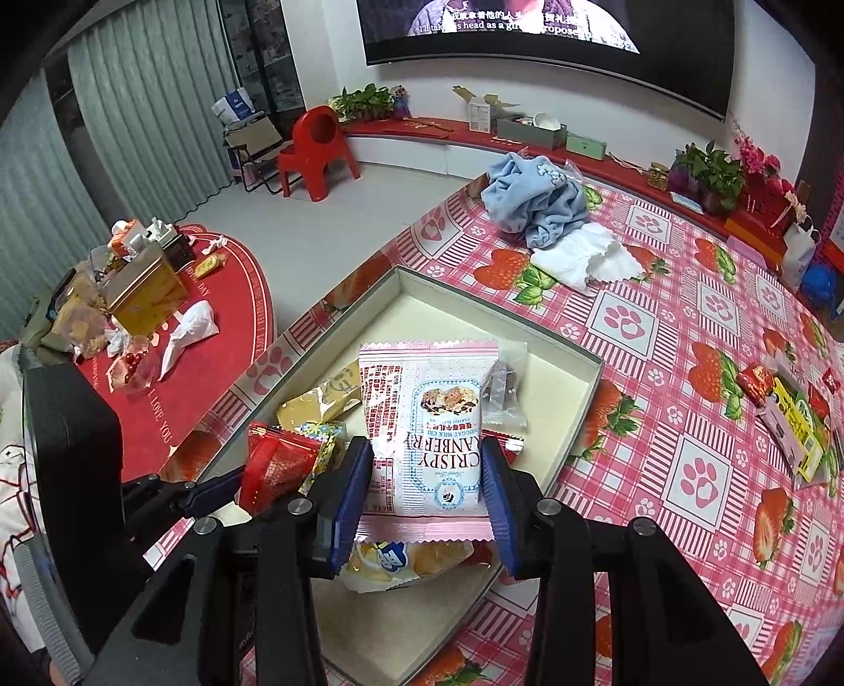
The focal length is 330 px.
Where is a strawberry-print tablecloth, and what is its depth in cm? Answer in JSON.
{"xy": [686, 369], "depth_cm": 24.8}
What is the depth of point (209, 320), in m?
0.49
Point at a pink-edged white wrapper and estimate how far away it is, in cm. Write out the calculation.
Location: (428, 422)
Edges: (367, 429), (480, 428)
Apparent size = √((480 - 367)² + (429 - 428)²) = 113 px
Real size ≈ 4.1 cm
Distance = focal length · real size / apparent size = 330 · 4.1 / 113 = 12.0 cm
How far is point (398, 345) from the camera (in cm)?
13.6
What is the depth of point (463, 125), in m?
1.41
